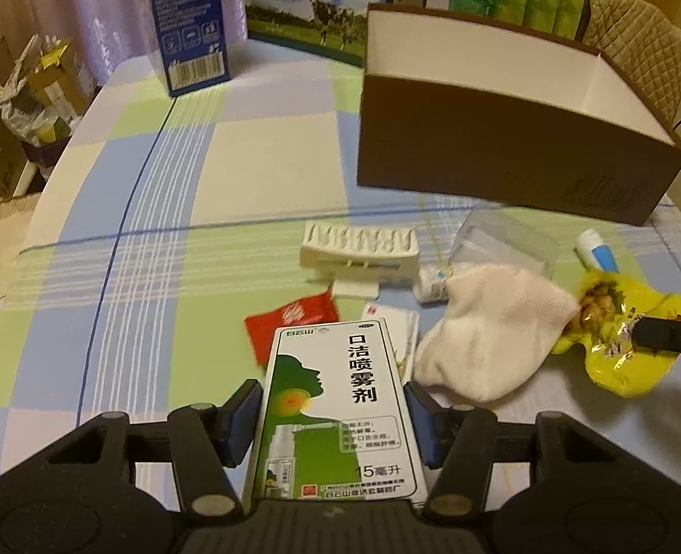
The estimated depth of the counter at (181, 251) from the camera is 13 in.
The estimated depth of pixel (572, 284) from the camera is 13 in.
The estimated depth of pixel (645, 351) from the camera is 8 in.
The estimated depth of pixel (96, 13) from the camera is 42 in.
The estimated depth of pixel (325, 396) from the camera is 5 in.
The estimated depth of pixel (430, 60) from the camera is 19 in.
